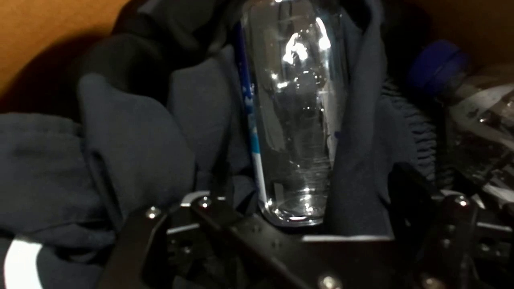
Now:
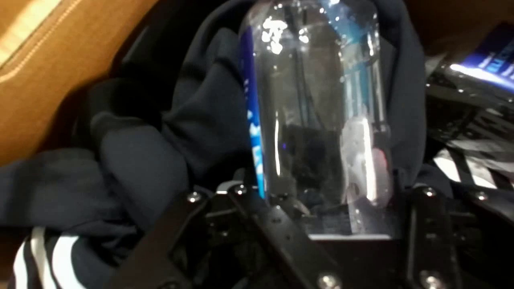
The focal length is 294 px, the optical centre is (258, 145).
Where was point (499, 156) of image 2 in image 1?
out of view
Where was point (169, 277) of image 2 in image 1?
on the gripper
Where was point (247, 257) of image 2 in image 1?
on the gripper
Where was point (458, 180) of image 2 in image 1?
hidden
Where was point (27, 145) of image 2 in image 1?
out of view
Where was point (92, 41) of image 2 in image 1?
out of view
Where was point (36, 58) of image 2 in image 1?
out of view
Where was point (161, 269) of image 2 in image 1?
on the gripper
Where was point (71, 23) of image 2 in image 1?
out of view
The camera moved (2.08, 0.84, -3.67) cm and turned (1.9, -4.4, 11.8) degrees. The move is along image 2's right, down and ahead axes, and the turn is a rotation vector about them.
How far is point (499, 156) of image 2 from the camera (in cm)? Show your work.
Match in image 1: out of view, so can't triangulate
Depth ≈ 16.2 cm
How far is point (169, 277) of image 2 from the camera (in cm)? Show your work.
Match in image 1: it moves with the camera, so can't triangulate
Depth ≈ 8.0 cm
